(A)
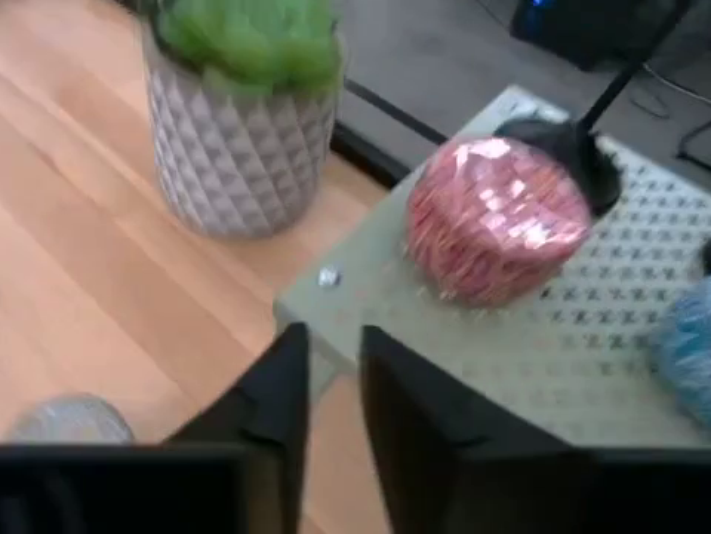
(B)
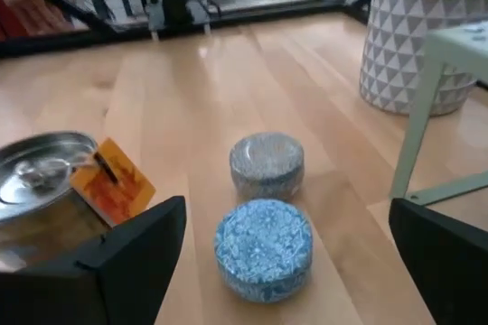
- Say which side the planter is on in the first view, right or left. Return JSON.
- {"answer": "left"}
